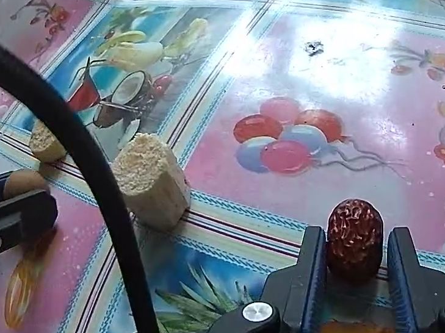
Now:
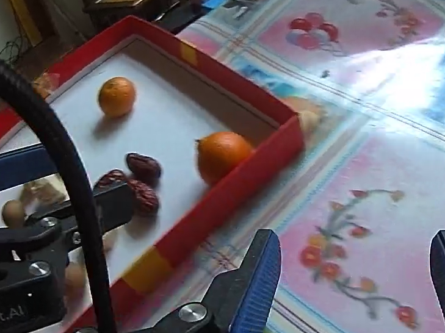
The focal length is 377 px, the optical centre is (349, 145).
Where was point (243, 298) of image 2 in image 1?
on the gripper
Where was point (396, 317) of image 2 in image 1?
out of view
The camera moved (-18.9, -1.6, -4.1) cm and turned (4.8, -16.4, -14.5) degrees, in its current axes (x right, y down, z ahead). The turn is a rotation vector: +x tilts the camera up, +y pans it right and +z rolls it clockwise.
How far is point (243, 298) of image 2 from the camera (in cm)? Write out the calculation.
Same point in image 1: it moves with the camera, so can't triangulate
Depth by eye ≈ 8.1 cm
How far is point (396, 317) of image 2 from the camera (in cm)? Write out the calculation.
Same point in image 1: out of view, so can't triangulate
Depth by eye ≈ 16.7 cm
